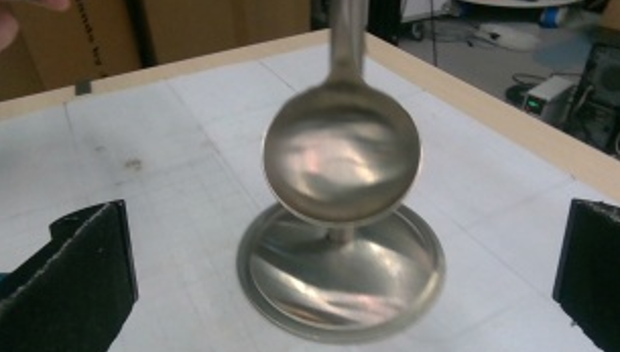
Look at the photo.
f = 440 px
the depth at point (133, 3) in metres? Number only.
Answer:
1.623
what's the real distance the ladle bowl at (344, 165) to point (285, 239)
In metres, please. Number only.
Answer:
0.093
